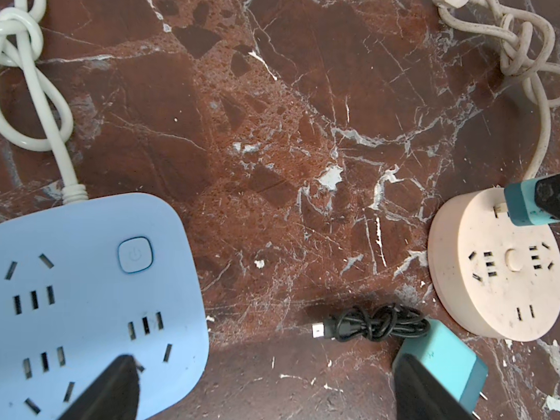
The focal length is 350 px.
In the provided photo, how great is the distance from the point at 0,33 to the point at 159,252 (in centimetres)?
13.6

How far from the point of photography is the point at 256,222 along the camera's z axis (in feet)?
0.74

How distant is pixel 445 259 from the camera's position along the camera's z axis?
0.25 metres

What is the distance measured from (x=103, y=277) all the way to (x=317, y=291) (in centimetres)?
13.0

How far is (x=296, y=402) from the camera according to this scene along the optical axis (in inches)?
8.56

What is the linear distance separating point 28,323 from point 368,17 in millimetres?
305

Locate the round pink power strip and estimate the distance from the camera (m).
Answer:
(497, 267), 0.253 m

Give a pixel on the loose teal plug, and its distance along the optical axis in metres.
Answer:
[444, 361], 0.228 metres

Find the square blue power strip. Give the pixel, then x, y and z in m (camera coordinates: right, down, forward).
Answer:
[78, 299], at (-0.091, 0.037, 0.157)

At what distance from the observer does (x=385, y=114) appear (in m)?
0.28

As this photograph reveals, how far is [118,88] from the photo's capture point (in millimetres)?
206

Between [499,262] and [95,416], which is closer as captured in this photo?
[95,416]

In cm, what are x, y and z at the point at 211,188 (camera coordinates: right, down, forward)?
(-4.3, -1.3, 21.8)

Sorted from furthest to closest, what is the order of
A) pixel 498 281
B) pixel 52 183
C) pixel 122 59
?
1. pixel 498 281
2. pixel 122 59
3. pixel 52 183

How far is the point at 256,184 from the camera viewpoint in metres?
0.23

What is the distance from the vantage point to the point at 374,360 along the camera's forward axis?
0.789 feet

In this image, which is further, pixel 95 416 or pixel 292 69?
pixel 292 69

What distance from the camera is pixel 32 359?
14.9 centimetres

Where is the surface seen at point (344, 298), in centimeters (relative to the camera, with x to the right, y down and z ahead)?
(4.3, 5.4, 23.9)

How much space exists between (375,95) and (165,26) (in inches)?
6.55

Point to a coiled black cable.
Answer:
[369, 324]
